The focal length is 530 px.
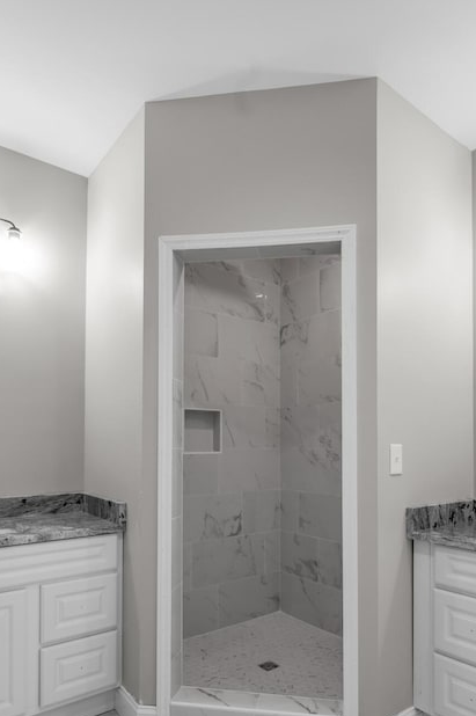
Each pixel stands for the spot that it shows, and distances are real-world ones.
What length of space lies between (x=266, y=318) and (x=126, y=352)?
1.43m

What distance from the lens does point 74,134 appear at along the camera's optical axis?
269 centimetres

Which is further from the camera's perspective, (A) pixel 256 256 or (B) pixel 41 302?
(B) pixel 41 302

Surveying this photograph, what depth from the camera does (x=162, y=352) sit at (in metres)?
2.25

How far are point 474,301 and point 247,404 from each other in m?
1.55

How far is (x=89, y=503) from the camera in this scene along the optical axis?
8.88 feet

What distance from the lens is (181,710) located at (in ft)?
6.76

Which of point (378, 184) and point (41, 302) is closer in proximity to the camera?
point (378, 184)

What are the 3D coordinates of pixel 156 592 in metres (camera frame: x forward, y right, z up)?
(2.16, -0.34, -0.98)

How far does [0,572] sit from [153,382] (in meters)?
0.95

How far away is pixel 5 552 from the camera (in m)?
2.08

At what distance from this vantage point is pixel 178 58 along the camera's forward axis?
2.15 m

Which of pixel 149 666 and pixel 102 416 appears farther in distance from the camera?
pixel 102 416

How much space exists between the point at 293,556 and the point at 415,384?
68.8 inches

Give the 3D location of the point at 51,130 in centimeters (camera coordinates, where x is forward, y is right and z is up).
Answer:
(265, -88, 107)

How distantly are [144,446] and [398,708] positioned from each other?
148 centimetres

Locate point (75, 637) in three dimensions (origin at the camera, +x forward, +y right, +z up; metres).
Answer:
(2.21, -0.69, -1.20)

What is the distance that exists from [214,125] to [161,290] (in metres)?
0.73

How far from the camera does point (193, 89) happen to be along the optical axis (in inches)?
91.3

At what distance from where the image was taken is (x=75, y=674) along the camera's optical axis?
2.18m

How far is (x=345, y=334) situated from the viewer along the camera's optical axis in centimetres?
210
